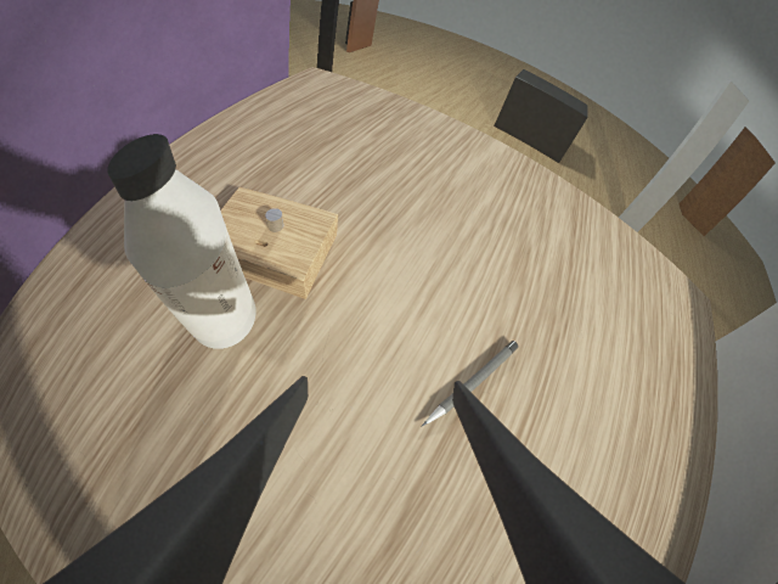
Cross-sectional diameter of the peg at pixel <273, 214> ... 0.5 inches
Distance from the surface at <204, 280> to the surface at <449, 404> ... 6.9 inches
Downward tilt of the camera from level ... 59 degrees
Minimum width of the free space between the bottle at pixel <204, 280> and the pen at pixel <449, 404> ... 5.6 inches
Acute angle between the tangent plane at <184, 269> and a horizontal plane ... 89 degrees
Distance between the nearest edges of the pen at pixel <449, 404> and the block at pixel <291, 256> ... 5.0 inches
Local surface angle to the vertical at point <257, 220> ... 90 degrees
